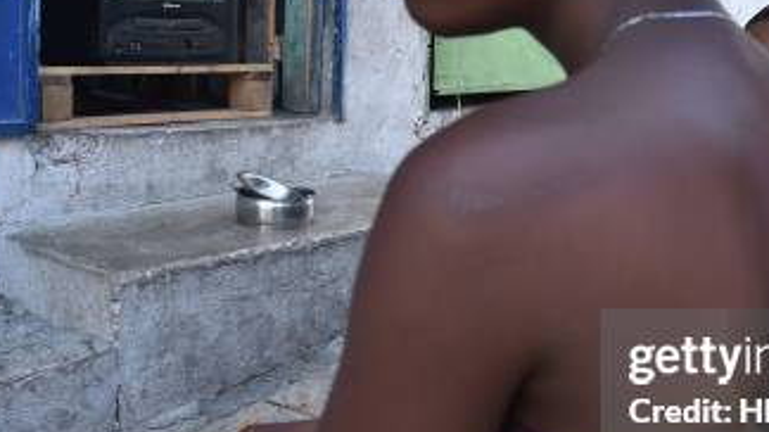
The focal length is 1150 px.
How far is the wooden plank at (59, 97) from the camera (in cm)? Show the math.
Endpoints: (57, 75), (57, 123)
True span ≈ 13.6 cm
Apparent span = 123 − 75 = 48 px
Depth = focal length × true span / apparent span = 1150 × 13.6 / 48 = 325.8 cm
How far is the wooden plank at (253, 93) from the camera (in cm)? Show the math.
Endpoints: (227, 92), (274, 92)
True span ≈ 15.9 cm
Apparent span = 274 − 227 = 47 px
Depth = focal length × true span / apparent span = 1150 × 15.9 / 47 = 389.0 cm
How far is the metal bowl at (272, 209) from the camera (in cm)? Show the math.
Endpoints: (234, 211), (314, 205)
True span ≈ 23.5 cm
Apparent span = √((314 − 234)² + (211 − 205)²) = 80 px
Depth = focal length × true span / apparent span = 1150 × 23.5 / 80 = 337.8 cm
